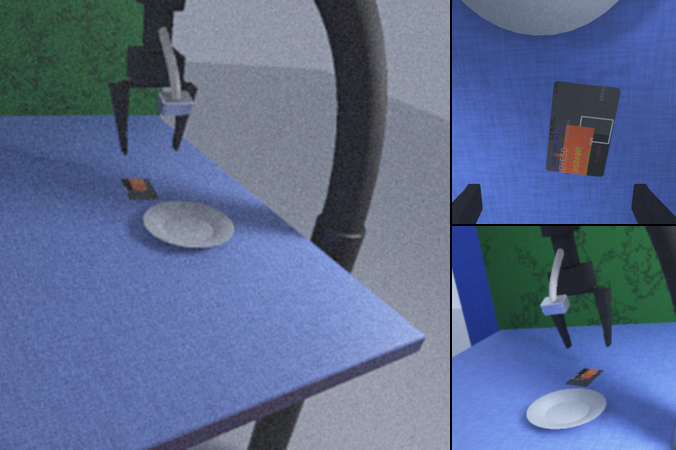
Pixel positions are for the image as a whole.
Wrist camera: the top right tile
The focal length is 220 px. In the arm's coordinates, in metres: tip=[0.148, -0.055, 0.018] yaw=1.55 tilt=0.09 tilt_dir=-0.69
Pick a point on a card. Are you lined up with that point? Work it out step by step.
Card: pixel (581, 127)
Spot straight below the gripper: (561, 138)
Gap right in the picture ≈ 0.016 m
Gap up in the picture ≈ 0.011 m
Picture right, in the arm's axes = (cos(yaw), sin(yaw)) = (cos(1.55), sin(1.55)) = (0.021, 1.000)
Picture up, in the arm's axes = (-sin(yaw), cos(yaw)) = (-1.000, 0.021)
Move = gap right × picture right + gap up × picture up = 0.016 × (0.021, 1.000) + 0.011 × (-1.000, 0.021) = (-0.011, 0.016) m
New position = tip + move = (0.148, -0.055) + (-0.011, 0.016) = (0.137, -0.039) m
Distance to move = √((-0.011)² + 0.016²) = 0.019 m
Lined up (within 0.02 m)? 0.019 < 0.02, so yes
